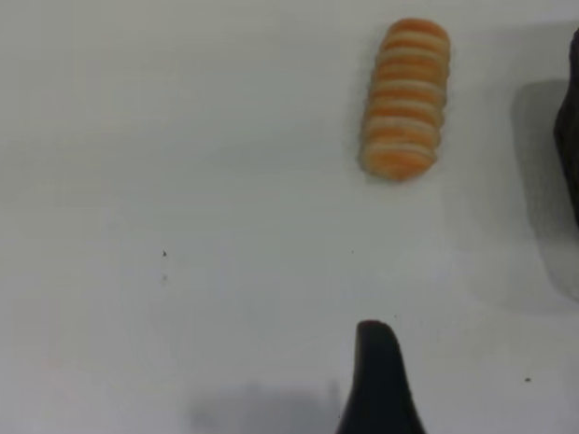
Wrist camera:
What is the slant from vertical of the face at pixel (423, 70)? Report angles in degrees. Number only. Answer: 81
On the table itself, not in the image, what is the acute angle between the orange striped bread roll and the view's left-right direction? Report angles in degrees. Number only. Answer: 79
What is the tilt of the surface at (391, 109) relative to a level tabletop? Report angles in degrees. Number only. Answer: 19
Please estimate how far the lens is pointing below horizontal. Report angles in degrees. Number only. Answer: 71
